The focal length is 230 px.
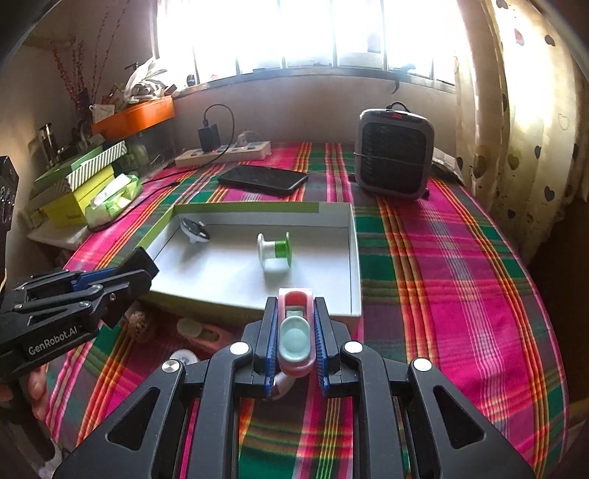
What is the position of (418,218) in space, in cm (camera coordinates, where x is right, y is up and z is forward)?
(17.7, 4.0, 28.2)

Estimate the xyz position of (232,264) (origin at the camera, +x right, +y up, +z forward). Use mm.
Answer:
(-64, -18, 238)

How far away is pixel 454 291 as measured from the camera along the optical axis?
0.609 ft

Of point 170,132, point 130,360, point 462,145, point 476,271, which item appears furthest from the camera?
point 170,132

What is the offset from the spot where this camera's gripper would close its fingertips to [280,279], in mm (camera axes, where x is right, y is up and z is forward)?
(-13, 6, 89)

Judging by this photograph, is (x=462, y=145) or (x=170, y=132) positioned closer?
(x=462, y=145)

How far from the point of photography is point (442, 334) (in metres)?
0.15

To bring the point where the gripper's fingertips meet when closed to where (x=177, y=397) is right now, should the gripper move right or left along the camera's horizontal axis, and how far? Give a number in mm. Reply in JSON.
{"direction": "left", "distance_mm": 36}

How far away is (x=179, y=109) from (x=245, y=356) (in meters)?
0.77

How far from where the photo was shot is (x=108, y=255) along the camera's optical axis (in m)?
0.27

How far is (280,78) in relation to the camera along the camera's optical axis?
0.49 metres

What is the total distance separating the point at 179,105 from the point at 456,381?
0.87 metres

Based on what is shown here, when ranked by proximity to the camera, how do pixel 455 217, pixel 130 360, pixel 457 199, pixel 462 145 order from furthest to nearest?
pixel 462 145 > pixel 457 199 > pixel 455 217 > pixel 130 360

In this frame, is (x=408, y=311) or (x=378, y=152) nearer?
(x=408, y=311)

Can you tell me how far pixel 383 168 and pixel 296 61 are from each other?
449mm

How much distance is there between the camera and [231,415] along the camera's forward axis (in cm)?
4.7

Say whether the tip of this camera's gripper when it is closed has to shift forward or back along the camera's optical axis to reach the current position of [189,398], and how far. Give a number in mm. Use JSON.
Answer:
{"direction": "back", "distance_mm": 70}

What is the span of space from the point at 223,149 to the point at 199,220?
11.43 inches

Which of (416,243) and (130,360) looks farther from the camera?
(416,243)

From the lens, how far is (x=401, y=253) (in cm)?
23.3

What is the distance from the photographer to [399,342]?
0.16 metres

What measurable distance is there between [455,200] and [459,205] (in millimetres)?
17

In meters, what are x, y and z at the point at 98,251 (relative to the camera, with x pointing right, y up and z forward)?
(-0.333, -0.007, 0.282)

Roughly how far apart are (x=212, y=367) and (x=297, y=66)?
2.221ft

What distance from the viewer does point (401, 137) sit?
10.11 inches

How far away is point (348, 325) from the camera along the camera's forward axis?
0.487 feet

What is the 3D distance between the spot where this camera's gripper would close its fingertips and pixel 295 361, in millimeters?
44
